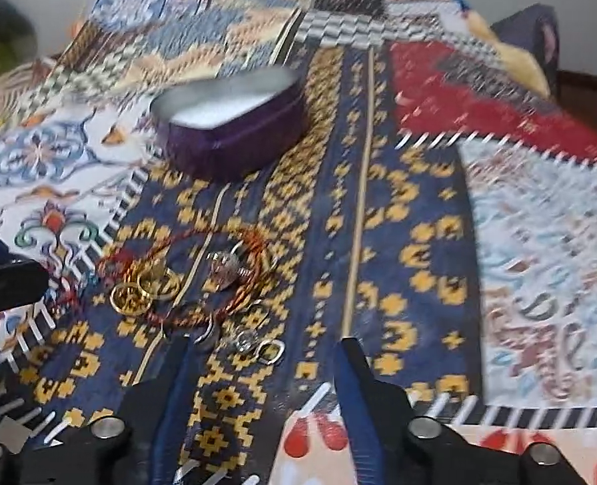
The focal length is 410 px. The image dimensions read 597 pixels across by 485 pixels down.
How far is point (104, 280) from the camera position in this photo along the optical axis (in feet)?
0.608

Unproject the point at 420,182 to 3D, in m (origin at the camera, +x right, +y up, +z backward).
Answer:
(0.059, 0.029, -0.193)

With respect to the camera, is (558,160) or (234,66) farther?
(234,66)

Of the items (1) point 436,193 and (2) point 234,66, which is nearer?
(1) point 436,193

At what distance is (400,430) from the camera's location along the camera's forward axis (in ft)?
0.261

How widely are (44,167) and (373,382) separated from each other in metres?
0.268

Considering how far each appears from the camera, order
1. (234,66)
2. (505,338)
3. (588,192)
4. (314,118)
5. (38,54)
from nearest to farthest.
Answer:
(505,338) → (588,192) → (314,118) → (234,66) → (38,54)

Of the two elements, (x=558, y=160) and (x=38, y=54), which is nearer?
(x=558, y=160)

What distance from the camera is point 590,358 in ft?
0.411

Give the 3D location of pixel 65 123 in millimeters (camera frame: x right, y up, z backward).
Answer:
(-194, 102, -297)

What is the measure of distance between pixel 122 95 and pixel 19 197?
169 mm

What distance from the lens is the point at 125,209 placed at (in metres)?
0.227

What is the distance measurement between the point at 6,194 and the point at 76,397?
0.157 metres

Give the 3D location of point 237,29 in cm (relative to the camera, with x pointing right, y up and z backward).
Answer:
(-5.8, 21.5, -37.3)

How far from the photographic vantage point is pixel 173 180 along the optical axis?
0.776ft

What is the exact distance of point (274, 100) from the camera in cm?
21.9

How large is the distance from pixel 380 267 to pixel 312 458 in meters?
0.080

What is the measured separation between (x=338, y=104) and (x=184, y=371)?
0.225m

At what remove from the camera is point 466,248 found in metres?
0.164

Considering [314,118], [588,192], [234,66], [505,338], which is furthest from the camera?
[234,66]

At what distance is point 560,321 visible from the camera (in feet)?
0.446

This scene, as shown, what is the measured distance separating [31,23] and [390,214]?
1935mm

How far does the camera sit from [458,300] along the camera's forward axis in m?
0.150
